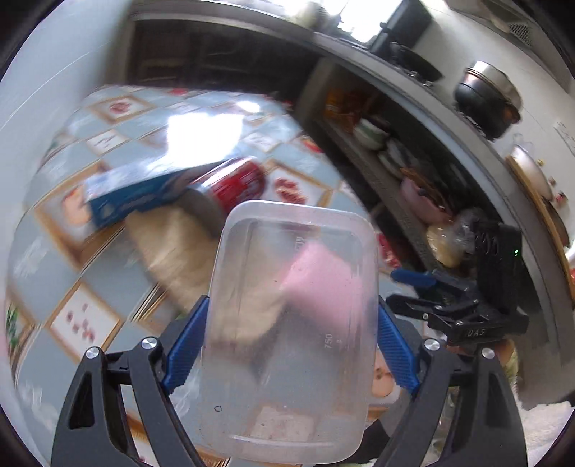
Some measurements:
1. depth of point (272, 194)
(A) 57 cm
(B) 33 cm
(B)
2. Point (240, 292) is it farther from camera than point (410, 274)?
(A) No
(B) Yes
(A)
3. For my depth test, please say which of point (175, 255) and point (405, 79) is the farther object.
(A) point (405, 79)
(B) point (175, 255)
(A)
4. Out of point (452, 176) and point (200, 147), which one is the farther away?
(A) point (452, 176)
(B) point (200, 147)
(A)
